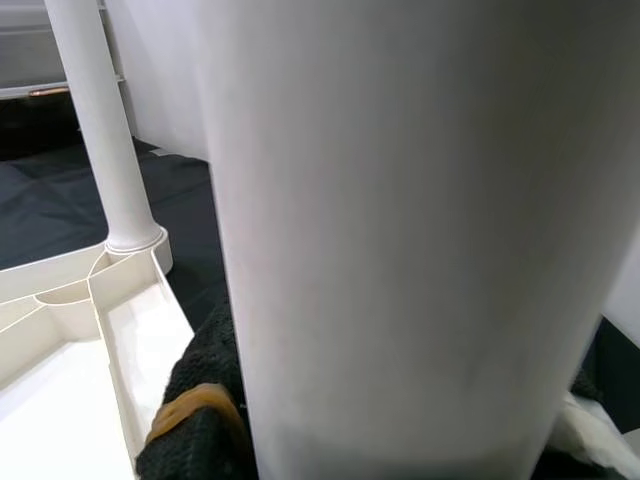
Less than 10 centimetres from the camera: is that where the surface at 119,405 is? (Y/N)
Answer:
N
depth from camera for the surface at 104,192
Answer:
32.6 centimetres
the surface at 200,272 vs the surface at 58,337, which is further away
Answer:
the surface at 200,272
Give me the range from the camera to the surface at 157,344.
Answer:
28.0 centimetres
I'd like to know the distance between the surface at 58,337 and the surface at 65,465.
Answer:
10.4 centimetres
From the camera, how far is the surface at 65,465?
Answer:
21.5 centimetres
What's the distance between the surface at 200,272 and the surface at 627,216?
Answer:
37.0 centimetres
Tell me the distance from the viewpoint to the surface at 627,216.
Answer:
4.8 centimetres
